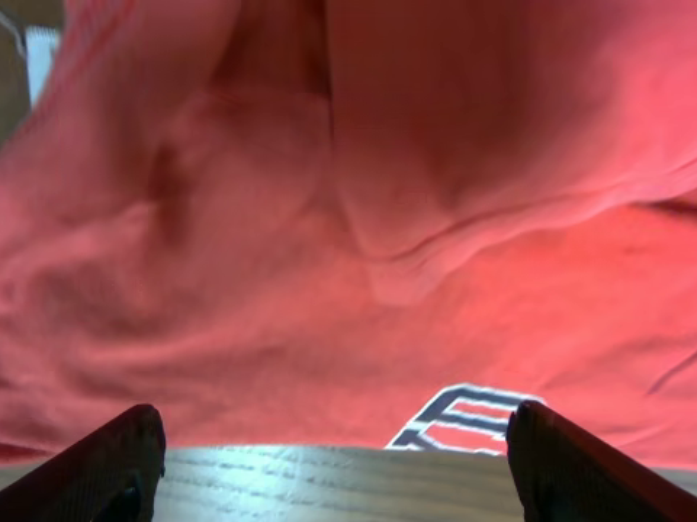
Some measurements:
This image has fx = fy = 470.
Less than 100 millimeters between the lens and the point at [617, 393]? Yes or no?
no
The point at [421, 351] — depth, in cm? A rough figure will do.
17
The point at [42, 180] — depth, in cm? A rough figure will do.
12
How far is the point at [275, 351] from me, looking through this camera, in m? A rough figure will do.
0.16
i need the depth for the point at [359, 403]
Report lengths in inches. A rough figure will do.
7
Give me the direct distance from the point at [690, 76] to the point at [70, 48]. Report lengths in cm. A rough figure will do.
16
